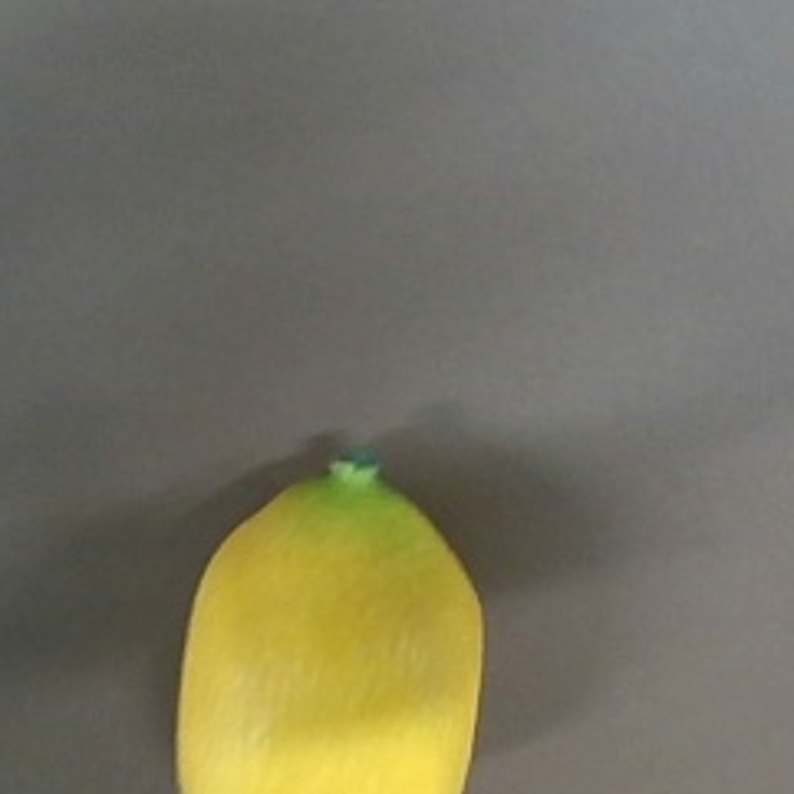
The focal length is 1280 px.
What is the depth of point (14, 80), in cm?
24.4
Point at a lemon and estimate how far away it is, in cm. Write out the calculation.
Pixel: (337, 637)
Endpoints: (187, 659), (478, 692)
Apparent size = sqrt((478 - 187)^2 + (692 - 659)^2) = 293 px
Real size: about 5.7 cm
Depth = focal length * real size / apparent size = 1280 * 5.7 / 293 = 24.9 cm
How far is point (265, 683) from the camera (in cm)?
23.8
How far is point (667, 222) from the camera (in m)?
0.26
